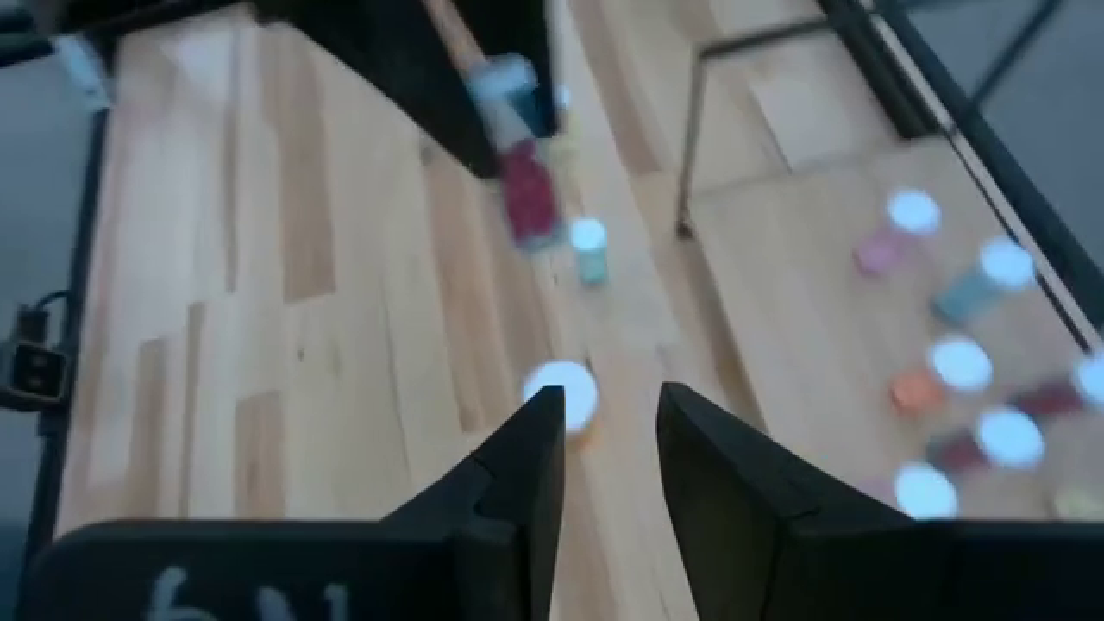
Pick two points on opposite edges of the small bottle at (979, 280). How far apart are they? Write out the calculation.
Physical size ~ 6.2 cm
Edge pixels: (934, 308), (1027, 252)
Size in pixels = sqrt((1027 - 934)**2 + (308 - 252)**2) = 109 px
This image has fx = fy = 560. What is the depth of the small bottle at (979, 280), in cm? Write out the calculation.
Depth = focal length * physical size / size in pixels = 560 * 6.2 / 109 = 31.9 cm
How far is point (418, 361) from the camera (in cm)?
43.7
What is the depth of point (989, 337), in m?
0.346
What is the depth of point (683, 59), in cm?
52.3
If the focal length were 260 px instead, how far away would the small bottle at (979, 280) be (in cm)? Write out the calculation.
Depth = focal length * physical size / size in pixels = 260 * 6.2 / 109 = 14.8 cm
